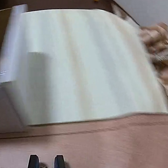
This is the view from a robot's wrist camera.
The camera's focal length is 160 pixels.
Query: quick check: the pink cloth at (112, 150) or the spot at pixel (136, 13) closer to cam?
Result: the pink cloth at (112, 150)
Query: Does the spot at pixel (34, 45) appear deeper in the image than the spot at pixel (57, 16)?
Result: no
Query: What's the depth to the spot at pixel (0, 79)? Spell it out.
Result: three inches
